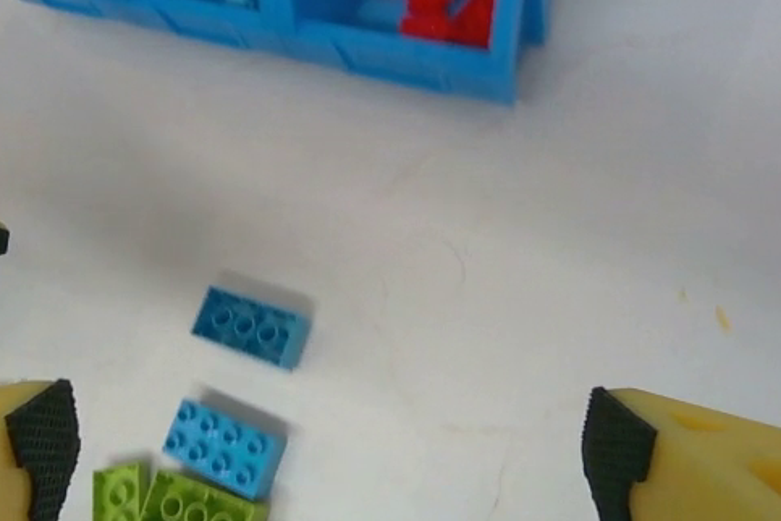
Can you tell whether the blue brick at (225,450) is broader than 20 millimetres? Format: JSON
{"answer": true}
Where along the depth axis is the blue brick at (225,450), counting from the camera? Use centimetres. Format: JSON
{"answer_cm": 34.7}
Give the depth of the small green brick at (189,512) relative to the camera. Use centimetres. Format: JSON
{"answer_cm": 33.8}
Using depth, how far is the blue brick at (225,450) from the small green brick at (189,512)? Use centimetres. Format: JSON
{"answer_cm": 3.6}
